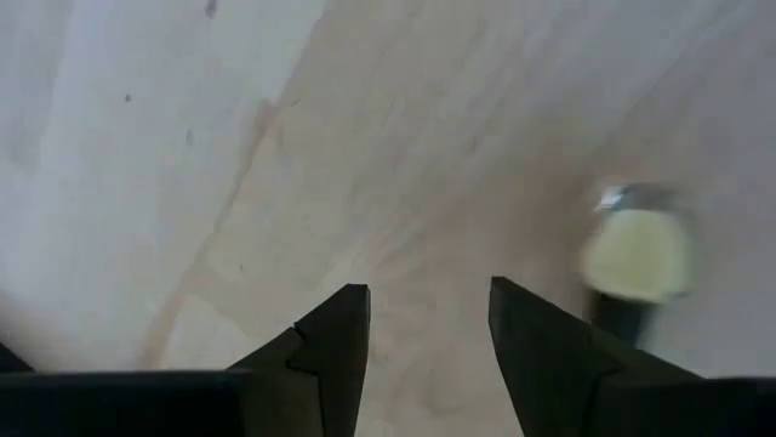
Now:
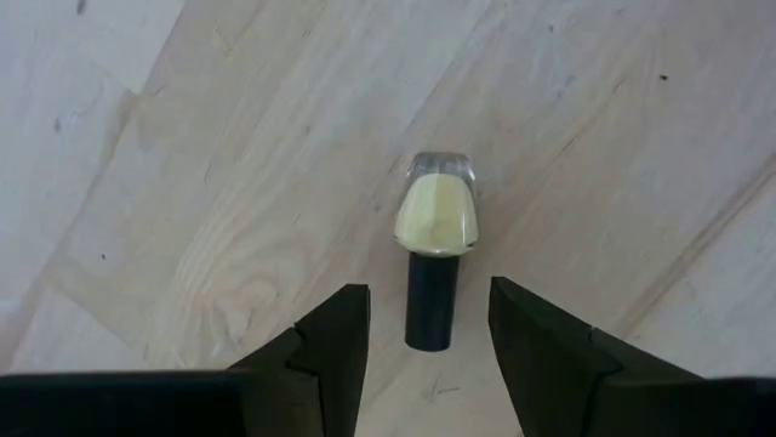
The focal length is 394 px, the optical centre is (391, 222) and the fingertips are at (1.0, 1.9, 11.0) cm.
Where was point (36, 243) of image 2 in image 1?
[176, 252]
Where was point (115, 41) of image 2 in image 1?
[248, 43]
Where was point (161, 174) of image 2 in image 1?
[303, 189]
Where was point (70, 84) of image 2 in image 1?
[201, 93]
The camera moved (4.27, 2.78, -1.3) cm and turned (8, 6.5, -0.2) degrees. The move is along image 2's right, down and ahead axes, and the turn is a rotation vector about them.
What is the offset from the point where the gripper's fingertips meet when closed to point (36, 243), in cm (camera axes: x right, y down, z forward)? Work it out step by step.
Match in image 1: (176, 252)
Lens distortion: small
Corrected for the turn = (176, 252) rotated by (-8, -6.5, 0.2) degrees = (108, 312)
Disparity in x = 108 - 36 = 72 px
Pixels from centre = 108 - 391 = -283 px
Depth = (focal length · move right - pixels from centre · move ahead) / disparity = (394 · 4.27 - (-283) · (-1.3)) / 72 = (1682.38 - 367.9) / 72 = 1314.48 / 72 = 18.3 cm
Right of the camera ≈ -16.7 cm
Down from the camera ≈ 1.0 cm
From the fingertips = (right, down, depth) - fingertips = (-16.7, 1.0, 18.3) - (1.0, 1.9, 11.0) = (-17.7, -0.9, 7.3) cm
Between the fingers? no
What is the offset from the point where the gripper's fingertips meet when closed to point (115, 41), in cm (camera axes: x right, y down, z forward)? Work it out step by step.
Match in image 1: (248, 43)
Lens distortion: small
Corrected for the turn = (248, 43) rotated by (-8, -6.5, 0.2) degrees = (205, 99)
Disparity in x = 205 - 115 = 90 px
Pixels from centre = 205 - 391 = -186 px
Depth = (focal length · move right - pixels from centre · move ahead) / disparity = (394 · 4.27 - (-186) · (-1.3)) / 90 = (1682.38 - 241.8) / 90 = 1440.58 / 90 = 16.0 cm
Right of the camera ≈ -11.4 cm
Down from the camera ≈ -7.4 cm
From the fingertips = (right, down, depth) - fingertips = (-11.4, -7.4, 16.0) - (1.0, 1.9, 11.0) = (-12.4, -9.3, 5.0) cm
Between the fingers? no
